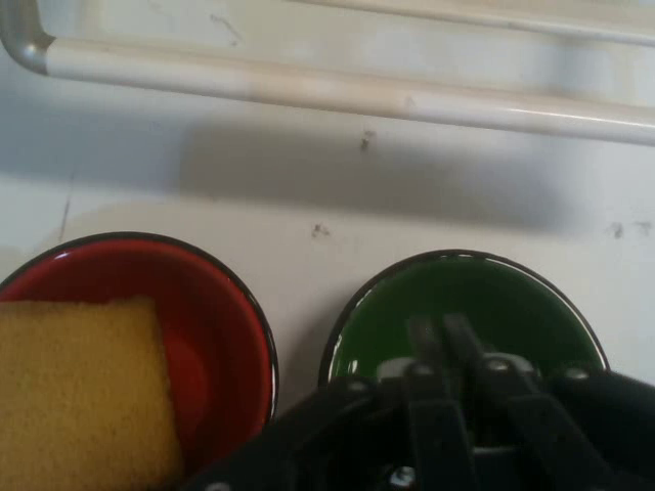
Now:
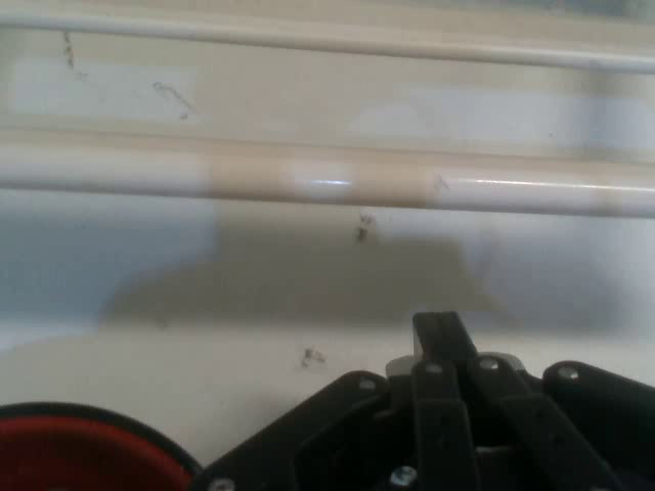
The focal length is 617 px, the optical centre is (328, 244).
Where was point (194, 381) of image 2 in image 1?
[234, 240]
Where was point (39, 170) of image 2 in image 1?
[149, 74]
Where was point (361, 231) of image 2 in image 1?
[364, 142]
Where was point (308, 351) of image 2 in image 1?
[317, 226]
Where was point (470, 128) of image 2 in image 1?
[459, 66]
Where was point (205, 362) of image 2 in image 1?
[242, 228]
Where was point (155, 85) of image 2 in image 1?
[212, 16]
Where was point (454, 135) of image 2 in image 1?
[446, 71]
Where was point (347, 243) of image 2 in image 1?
[353, 151]
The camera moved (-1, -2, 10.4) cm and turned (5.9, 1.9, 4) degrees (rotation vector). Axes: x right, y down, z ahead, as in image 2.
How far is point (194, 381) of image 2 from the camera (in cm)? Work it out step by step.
In image 1: (234, 240)
Lens distortion: small
Without the rotation = (234, 240) rotated by (-5.9, -1.9, -4) degrees = (215, 311)
Disparity in y = 311 - 381 = -70 px
Pixels from centre = 311 - 244 = 67 px
Depth = (focal length × move down - pixels from centre × move ahead) / disparity = (617 × (-2) - 67 × 10.4) / (-70) = (-1234 - 696.8) / (-70) = -1930.8 / (-70) = 27.6 cm
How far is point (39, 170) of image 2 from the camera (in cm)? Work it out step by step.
In image 1: (149, 74)
Lens distortion: small
Without the rotation = (149, 74) rotated by (-5.9, -1.9, -4) degrees = (122, 153)
Disparity in x = 122 - 39 = 83 px
Pixels from centre = 122 - 328 = -206 px
Depth = (focal length × move right - pixels from centre × move ahead) / disparity = (617 × (-1) - (-206) × 10.4) / 83 = (-617 - (-2142.4)) / 83 = 1525.4 / 83 = 18.4 cm
